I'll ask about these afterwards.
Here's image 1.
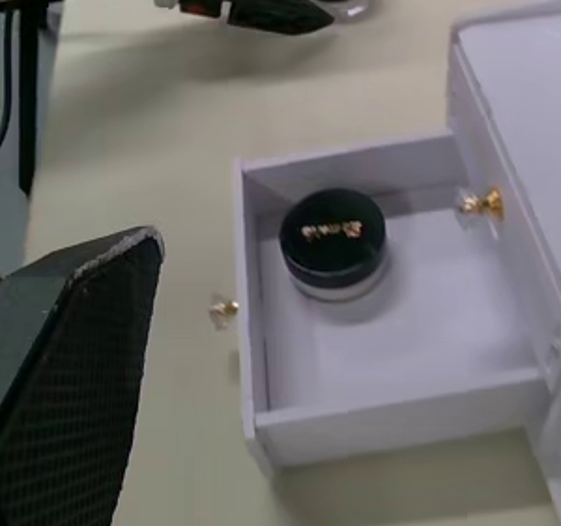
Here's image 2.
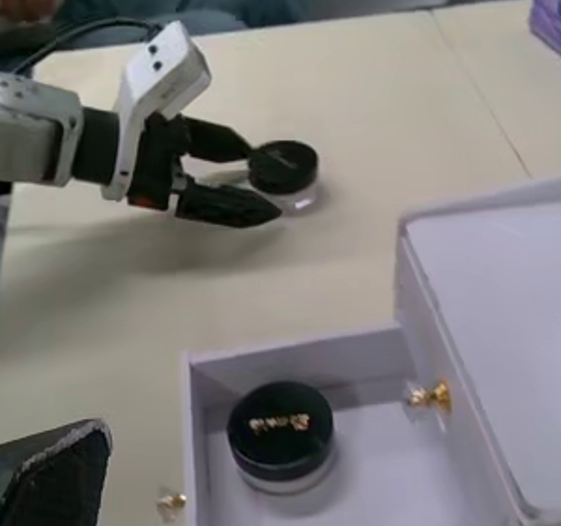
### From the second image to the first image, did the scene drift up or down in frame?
up

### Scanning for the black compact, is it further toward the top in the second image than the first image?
no

